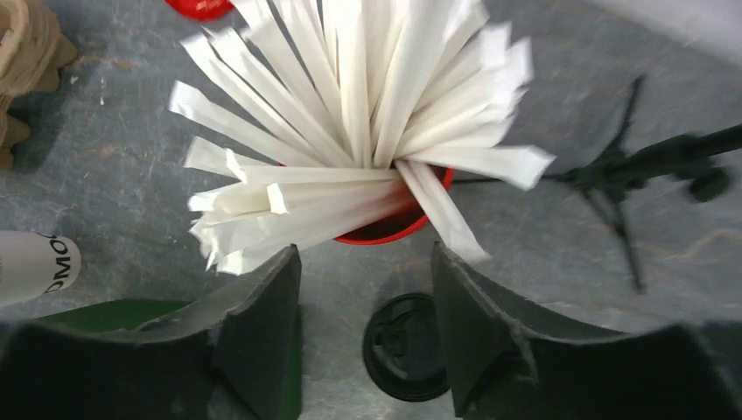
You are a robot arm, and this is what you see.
gripper nearer the black lid vs the brown pulp cup carrier	the black lid
